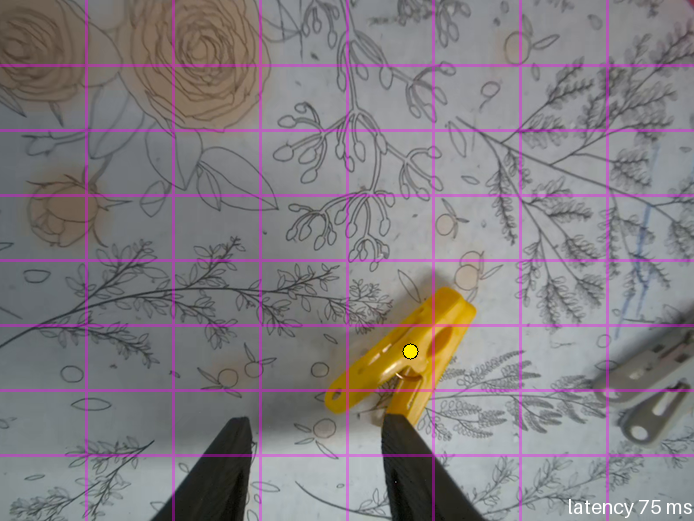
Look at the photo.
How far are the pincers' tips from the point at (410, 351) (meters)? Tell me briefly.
The straight-line distance between the gripper tips and the point at (410, 351) is 0.040 m.
